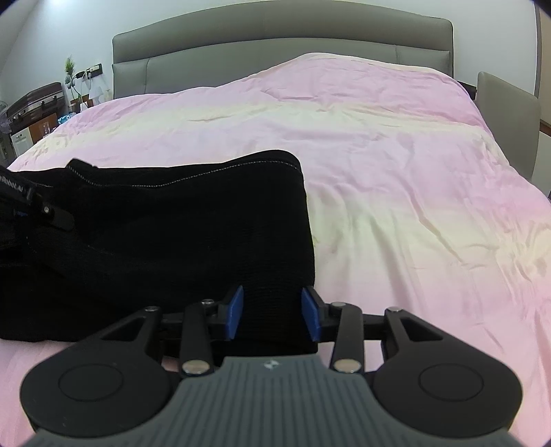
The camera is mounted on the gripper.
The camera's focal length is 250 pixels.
farthest of the grey padded headboard at (276, 38) and the sheet at (413, 189):
the grey padded headboard
proximity winner the spot at pixel (222, 55) vs the pants at (172, 234):
the pants at (172, 234)
the spot at pixel (428, 224) depth estimate:
9.1 inches
